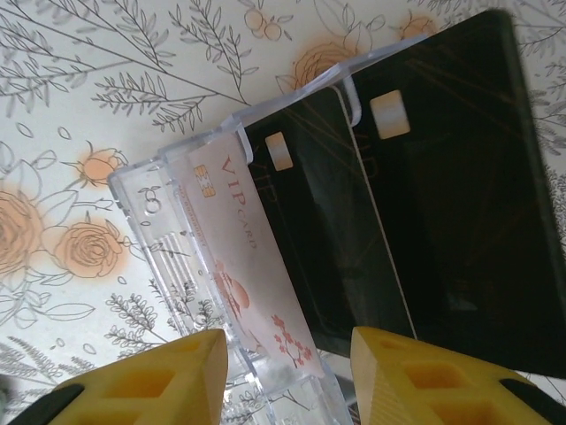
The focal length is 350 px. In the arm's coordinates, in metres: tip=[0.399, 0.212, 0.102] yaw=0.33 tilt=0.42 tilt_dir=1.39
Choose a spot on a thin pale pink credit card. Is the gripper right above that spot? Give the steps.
Thin pale pink credit card: at (236, 214)
Where the gripper would land: (274, 313)
Offset right in the picture ≈ -0.011 m
Offset up in the picture ≈ 0.033 m
Picture right, in the arm's axes = (cos(yaw), sin(yaw)) = (cos(0.33), sin(0.33)) = (0.946, 0.324)
Picture up, in the arm's axes = (-sin(yaw), cos(yaw)) = (-0.324, 0.946)
Move = offset right × picture right + offset up × picture up = -0.011 × (0.946, 0.324) + 0.033 × (-0.324, 0.946) = (-0.021, 0.028) m
Goal = tip + move = (0.399, 0.212) + (-0.021, 0.028) = (0.378, 0.240) m
Distance to move = √((-0.021)² + 0.028²) = 0.035 m
Lined up (within 0.02 m)? 0.035 ≥ 0.02, so no
